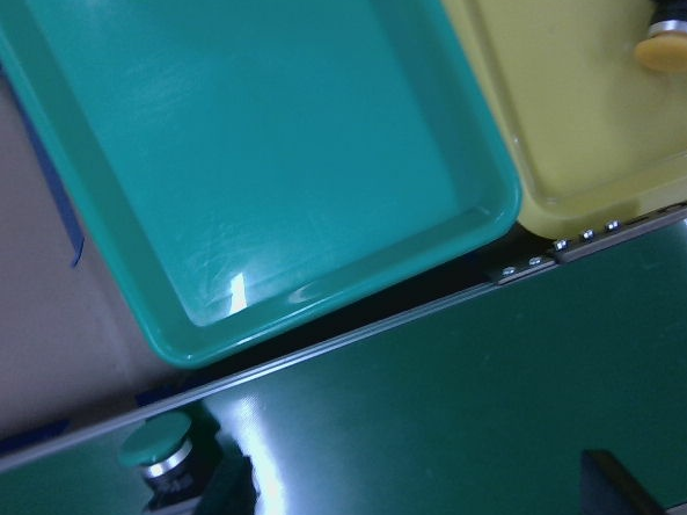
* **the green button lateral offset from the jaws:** 12.9 cm left.
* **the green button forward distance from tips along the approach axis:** 13.1 cm.
